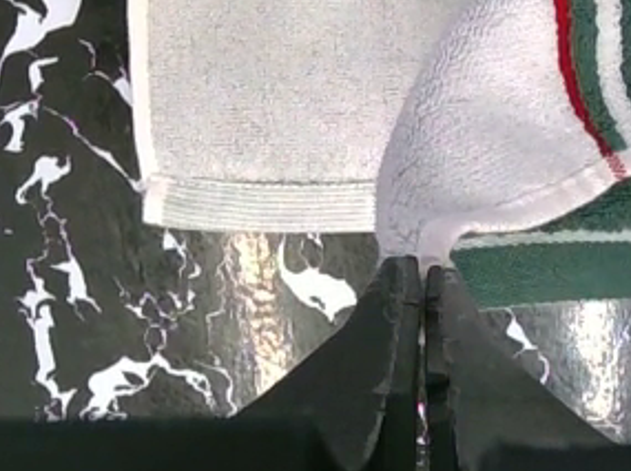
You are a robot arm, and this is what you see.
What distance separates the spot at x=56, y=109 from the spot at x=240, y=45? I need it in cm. 6.6 cm.
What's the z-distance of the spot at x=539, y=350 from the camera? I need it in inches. 3.9 in.
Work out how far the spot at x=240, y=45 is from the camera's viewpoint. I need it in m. 0.293 m.
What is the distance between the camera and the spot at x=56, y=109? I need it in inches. 12.0 in.
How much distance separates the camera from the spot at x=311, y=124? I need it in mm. 297 mm.
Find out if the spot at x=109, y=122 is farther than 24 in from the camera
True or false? False.
